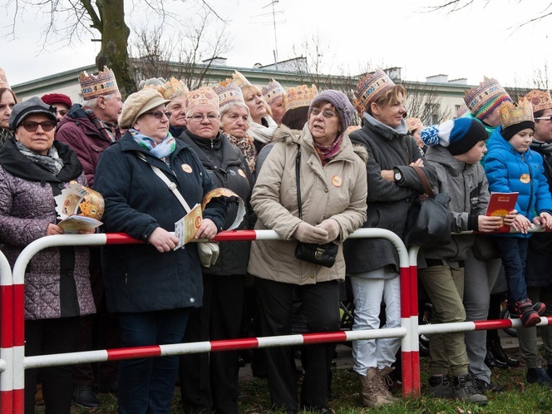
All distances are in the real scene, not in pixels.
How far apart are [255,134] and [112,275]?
2.36 metres

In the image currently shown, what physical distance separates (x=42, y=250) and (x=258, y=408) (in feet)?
6.63

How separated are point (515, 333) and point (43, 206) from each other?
18.6ft

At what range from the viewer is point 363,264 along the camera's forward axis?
5559 millimetres

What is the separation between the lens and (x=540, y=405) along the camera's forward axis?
5655mm

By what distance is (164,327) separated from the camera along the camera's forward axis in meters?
4.79

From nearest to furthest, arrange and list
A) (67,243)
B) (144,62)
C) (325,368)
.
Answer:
(67,243)
(325,368)
(144,62)

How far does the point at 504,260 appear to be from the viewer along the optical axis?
239 inches

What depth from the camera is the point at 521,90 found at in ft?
112

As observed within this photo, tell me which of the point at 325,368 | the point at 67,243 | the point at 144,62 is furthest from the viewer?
the point at 144,62

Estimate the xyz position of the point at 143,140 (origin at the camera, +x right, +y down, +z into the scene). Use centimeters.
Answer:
(-82, -41, 480)

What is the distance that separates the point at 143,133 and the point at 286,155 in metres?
1.05

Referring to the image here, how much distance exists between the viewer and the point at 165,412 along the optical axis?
15.7 feet

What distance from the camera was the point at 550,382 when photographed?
252 inches

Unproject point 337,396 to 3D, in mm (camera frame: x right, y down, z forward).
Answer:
(472, 1467, 5982)

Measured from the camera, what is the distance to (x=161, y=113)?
16.1 ft

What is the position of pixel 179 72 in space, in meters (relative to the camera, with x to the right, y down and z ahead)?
(-3.33, -4.65, 26.74)

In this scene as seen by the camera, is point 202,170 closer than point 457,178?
Yes

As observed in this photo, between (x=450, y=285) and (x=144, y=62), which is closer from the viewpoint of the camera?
(x=450, y=285)

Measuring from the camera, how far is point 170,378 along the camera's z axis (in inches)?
189

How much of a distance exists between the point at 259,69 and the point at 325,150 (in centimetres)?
3695

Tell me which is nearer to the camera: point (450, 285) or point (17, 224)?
point (17, 224)

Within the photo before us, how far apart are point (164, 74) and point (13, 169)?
2179 cm
